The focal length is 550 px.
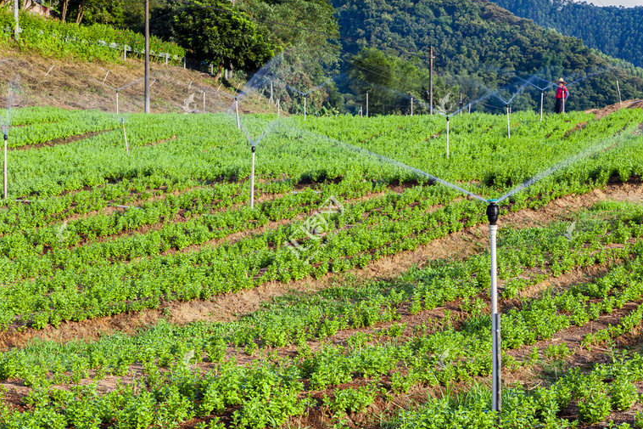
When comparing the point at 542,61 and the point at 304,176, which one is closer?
the point at 304,176

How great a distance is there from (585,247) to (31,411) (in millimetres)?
11332

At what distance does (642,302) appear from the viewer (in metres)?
9.51

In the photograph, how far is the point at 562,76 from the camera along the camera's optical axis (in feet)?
233

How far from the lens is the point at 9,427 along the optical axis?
17.8 feet

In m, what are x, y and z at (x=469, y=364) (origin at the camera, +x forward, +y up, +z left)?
(7.03, -1.91, -1.90)

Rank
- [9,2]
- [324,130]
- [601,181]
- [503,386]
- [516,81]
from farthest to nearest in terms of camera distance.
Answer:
[516,81] → [9,2] → [324,130] → [601,181] → [503,386]

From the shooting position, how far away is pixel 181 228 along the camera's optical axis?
578 inches

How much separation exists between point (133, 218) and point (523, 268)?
1017 cm

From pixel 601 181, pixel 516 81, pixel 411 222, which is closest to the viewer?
pixel 411 222

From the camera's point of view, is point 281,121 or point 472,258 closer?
point 472,258

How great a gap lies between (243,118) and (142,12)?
3519cm

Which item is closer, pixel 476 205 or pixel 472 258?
pixel 472 258

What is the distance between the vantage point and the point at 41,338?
9.38m

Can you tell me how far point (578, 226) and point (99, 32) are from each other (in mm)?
49620

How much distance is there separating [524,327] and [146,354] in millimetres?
5515

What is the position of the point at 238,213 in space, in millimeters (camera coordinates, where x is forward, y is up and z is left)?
(15719, 22, 2361)

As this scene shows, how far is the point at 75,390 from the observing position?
6089 millimetres

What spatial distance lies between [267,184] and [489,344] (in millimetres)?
12460

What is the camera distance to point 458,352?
7.41 meters

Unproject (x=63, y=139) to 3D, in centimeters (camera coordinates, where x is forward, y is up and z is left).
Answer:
(2726, 368, 1275)

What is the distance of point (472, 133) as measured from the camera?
1068 inches

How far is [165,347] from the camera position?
7.91 m
